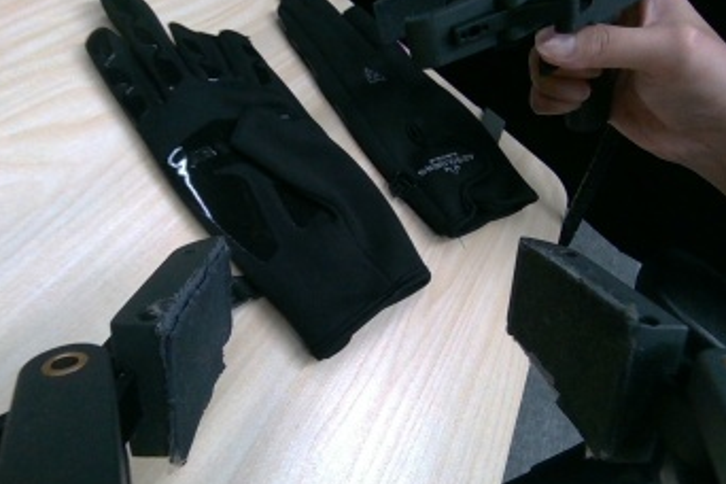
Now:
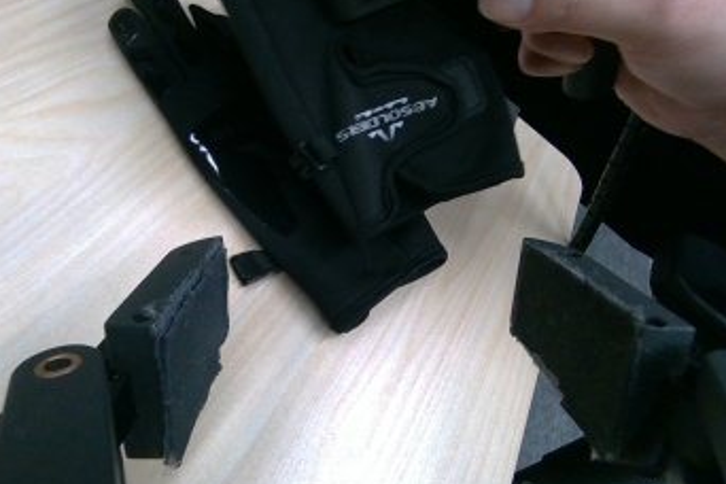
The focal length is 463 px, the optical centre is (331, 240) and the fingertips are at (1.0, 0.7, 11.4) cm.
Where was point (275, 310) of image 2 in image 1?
[254, 337]
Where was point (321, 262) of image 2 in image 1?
[303, 286]
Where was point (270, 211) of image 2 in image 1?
[250, 235]
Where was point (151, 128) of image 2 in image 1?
[128, 151]
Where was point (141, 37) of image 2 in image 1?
[119, 57]
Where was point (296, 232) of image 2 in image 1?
[277, 256]
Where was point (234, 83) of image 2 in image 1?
[215, 103]
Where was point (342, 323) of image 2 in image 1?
[324, 349]
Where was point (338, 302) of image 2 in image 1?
[320, 326]
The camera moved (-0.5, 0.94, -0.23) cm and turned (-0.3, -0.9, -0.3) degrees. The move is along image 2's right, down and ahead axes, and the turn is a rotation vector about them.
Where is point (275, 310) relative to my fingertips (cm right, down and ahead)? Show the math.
Match in image 1: (254, 337)
Lens distortion: small
With the camera's turn undone = (254, 337) rotated by (0.3, 0.9, 0.3) degrees = (261, 334)
Shift in y = 334 − 310 = 24 px
Pixels from centre = 334 − 240 = 94 px
Depth = (focal length × move down − pixels from centre × move ahead) / shift = (463 × 0.94 − 94 × (-0.23)) / 24 = (435.22 − (-21.62)) / 24 = 456.84 / 24 = 19.0 cm
Right of the camera = (x − centre x) × depth / focal length = (275 − 331) × 19.0 / 463 = -2.3 cm
Down from the camera = (y − centre y) × depth / focal length = (310 − 240) × 19.0 / 463 = 2.9 cm
Offset = (right, down, depth) − fingertips = (-2.3, 2.9, 19.0) − (1.0, 0.7, 11.4) = (-3.3, 2.2, 7.6) cm
Is that point where the fingertips would close? no
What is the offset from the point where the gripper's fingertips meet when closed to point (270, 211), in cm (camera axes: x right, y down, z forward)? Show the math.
Match in image 1: (250, 235)
Lens distortion: small
With the camera's turn undone = (250, 235) rotated by (0.3, 0.9, 0.3) degrees = (258, 232)
Shift in y = 232 − 211 = 21 px
Pixels from centre = 232 − 240 = -8 px
Depth = (focal length × move down − pixels from centre × move ahead) / shift = (463 × 0.94 − (-8) × (-0.23)) / 21 = (435.22 − 1.84) / 21 = 433.38 / 21 = 20.6 cm
Right of the camera = (x − centre x) × depth / focal length = (270 − 331) × 20.6 / 463 = -2.7 cm
Down from the camera = (y − centre y) × depth / focal length = (211 − 240) × 20.6 / 463 = -1.3 cm
Offset = (right, down, depth) − fingertips = (-2.7, -1.3, 20.6) − (1.0, 0.7, 11.4) = (-3.7, -2.0, 9.2) cm
Is that point where the fingertips would close? no
